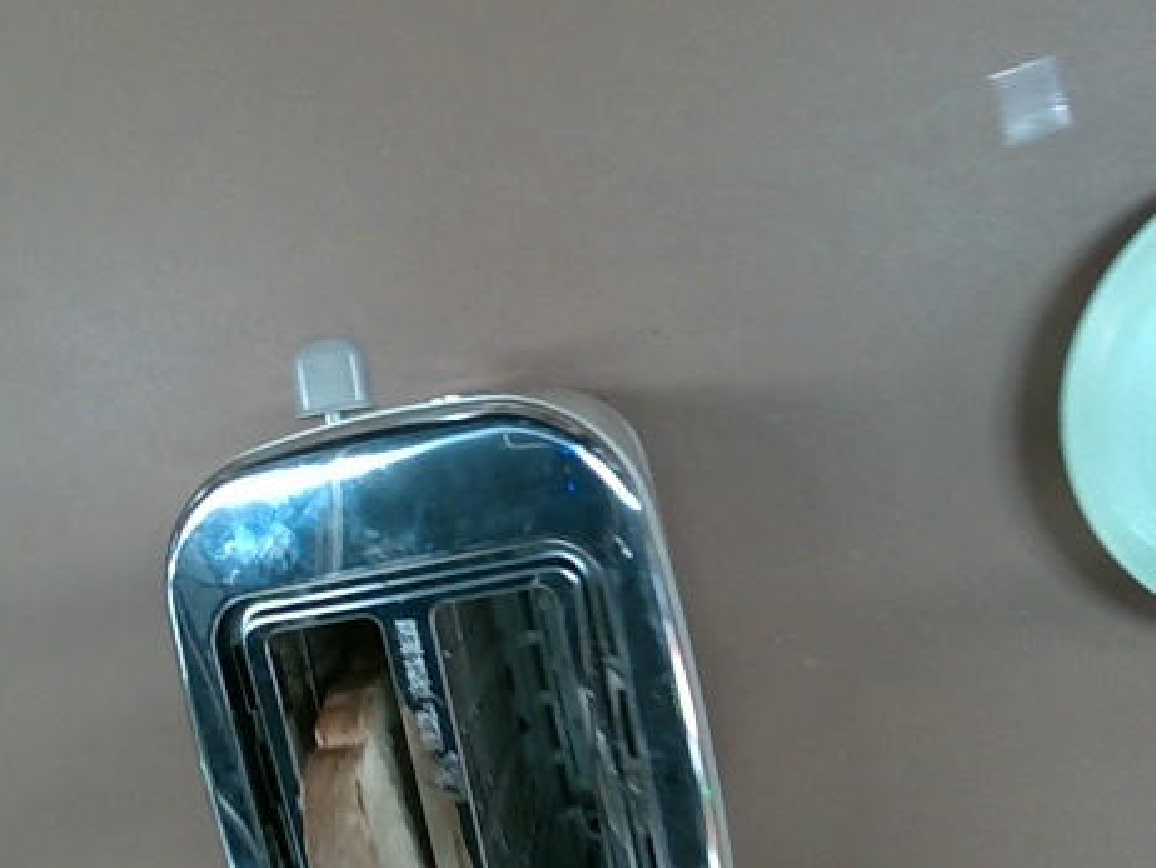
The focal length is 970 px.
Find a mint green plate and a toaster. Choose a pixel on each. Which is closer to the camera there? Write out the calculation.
Mint green plate: at (1149, 373), depth ≈ 39.0 cm
Toaster: at (461, 549), depth ≈ 27.3 cm
Depths: 27.3 < 39.0
Closer: toaster
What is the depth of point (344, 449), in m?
0.278
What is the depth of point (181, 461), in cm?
47.9
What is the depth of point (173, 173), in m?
0.456
